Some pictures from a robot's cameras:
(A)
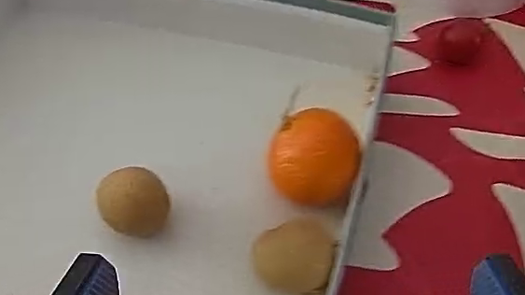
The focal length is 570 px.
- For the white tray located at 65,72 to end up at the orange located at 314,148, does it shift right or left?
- Right.
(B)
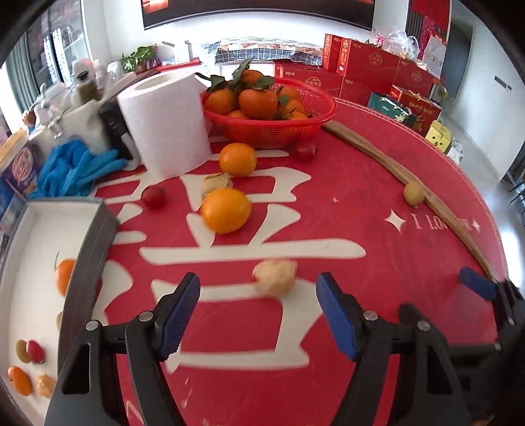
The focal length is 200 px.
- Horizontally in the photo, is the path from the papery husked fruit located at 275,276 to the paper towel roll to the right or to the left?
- Left.
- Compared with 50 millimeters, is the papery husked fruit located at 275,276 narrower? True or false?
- True.
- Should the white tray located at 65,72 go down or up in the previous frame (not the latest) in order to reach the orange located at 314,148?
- Down.
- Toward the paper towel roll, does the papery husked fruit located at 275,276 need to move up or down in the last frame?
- Up.
